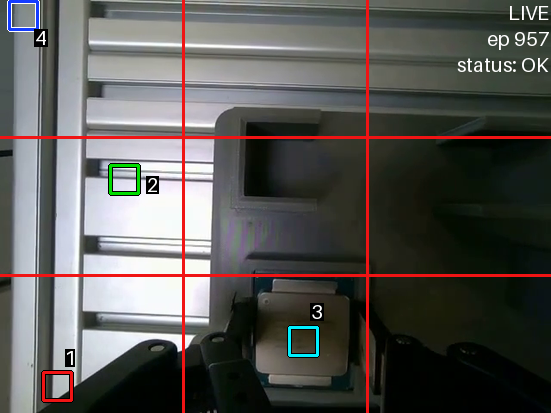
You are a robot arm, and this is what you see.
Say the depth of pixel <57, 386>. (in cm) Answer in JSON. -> {"estimate_cm": 17.7}
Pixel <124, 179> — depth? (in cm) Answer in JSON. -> {"estimate_cm": 17.3}
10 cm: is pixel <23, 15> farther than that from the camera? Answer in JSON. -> {"estimate": true}
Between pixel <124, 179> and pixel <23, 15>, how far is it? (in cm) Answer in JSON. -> {"estimate_cm": 9.7}
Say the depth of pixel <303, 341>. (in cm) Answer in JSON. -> {"estimate_cm": 15.4}
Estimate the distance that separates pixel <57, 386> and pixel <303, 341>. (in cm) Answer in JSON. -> {"estimate_cm": 13.3}
